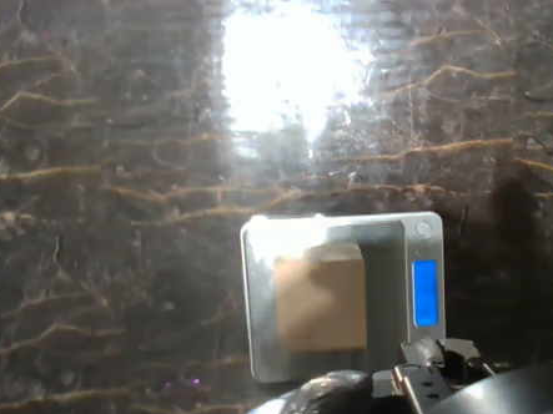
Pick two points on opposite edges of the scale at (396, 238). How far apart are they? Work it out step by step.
Real size ≈ 12.7 cm
Opposite edges: (246, 299), (443, 294)
Size in pixels = √((443 − 246)² + (299 − 294)²) = 197 px
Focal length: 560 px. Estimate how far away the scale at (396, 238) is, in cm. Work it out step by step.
Depth = focal length × real size / size in pixels = 560 × 12.7 / 197 = 36.1 cm
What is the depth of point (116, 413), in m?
0.376
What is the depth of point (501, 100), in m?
0.354
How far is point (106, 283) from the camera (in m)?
0.362
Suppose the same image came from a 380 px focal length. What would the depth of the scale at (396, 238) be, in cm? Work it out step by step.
Depth = focal length × real size / size in pixels = 380 × 12.7 / 197 = 24.5 cm
